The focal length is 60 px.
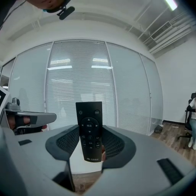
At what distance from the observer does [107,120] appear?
0.860 metres

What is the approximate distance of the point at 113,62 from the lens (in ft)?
3.128

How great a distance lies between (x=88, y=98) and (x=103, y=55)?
0.827 m

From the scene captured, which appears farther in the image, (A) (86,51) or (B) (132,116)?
(B) (132,116)

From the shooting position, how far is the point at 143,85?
3.665 feet

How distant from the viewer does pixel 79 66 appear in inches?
31.30

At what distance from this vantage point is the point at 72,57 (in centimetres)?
77.2

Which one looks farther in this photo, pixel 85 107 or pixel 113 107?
pixel 113 107

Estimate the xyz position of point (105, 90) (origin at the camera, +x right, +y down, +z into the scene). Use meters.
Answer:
(0.109, -0.119, 0.877)

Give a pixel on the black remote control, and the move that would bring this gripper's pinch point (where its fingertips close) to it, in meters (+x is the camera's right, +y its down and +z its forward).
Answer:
[90, 130], offset (0.005, 0.010, -0.006)

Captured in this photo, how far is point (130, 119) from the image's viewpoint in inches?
38.05

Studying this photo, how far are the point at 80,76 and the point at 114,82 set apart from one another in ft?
1.764

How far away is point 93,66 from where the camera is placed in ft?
2.801

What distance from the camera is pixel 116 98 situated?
0.903 meters

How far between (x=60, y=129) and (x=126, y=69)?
1265mm

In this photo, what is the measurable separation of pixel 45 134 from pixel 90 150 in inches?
3.91

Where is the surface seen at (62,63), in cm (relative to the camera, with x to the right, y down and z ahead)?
(-54.9, -53.6, 72.4)

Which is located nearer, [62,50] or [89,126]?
[89,126]
